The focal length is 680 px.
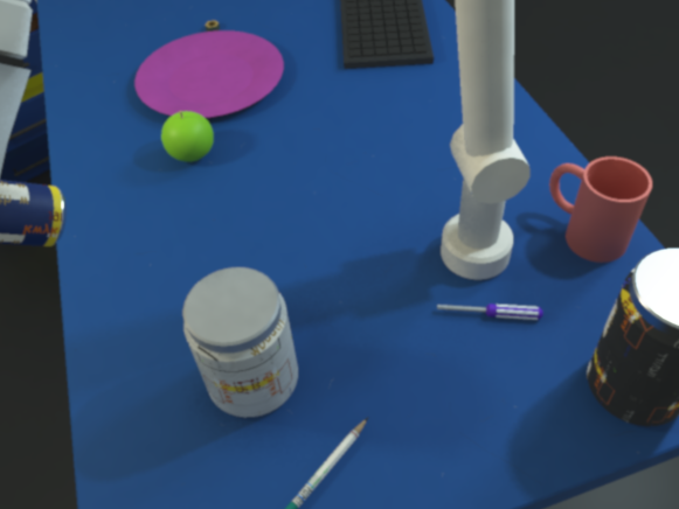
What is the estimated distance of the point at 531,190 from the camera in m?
0.799

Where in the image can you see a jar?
[659, 337]

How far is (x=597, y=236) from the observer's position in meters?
0.697

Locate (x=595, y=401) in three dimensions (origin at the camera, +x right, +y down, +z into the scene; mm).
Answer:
(236, 135, 620)

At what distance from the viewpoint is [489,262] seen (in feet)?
2.273

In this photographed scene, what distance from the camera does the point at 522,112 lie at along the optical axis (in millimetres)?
894

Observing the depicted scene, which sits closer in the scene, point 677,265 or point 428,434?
point 677,265

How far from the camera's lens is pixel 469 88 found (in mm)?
551

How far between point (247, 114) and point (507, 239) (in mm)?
412

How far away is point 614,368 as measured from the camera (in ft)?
1.865

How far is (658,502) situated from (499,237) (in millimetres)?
1096

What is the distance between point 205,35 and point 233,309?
24.40 inches

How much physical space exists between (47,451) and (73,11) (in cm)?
105.5

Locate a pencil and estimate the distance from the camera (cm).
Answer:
(323, 471), 58.4 cm

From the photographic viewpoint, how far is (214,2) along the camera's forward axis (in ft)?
3.681

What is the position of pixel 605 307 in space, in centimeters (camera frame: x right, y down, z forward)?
(27.2, 5.4, 68.6)

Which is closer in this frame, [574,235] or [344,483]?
[344,483]

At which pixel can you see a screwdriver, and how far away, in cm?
(501, 311), 67.5 cm

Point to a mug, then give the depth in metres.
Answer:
(600, 215), 0.676 metres

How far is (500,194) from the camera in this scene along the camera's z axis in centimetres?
62.8
